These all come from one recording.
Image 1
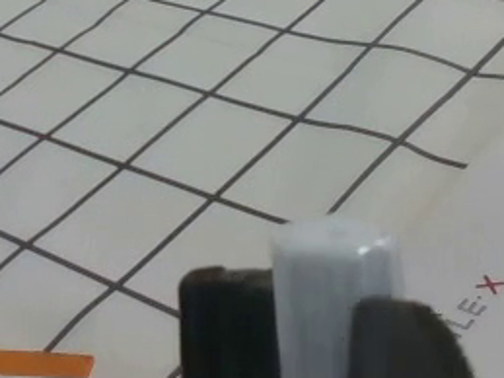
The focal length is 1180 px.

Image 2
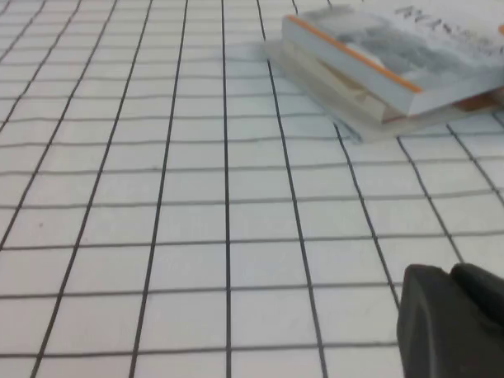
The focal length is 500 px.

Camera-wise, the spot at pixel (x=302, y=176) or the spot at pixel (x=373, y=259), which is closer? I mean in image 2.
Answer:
the spot at pixel (x=373, y=259)
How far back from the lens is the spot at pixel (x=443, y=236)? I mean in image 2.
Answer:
12.7 inches
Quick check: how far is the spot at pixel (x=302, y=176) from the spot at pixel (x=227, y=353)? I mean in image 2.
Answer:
6.5 inches
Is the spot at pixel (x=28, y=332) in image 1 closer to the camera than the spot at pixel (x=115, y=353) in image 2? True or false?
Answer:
false
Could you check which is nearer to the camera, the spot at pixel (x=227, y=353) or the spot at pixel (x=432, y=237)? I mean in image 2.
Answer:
the spot at pixel (x=227, y=353)
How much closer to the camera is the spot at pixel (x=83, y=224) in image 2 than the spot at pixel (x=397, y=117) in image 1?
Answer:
2.3 inches
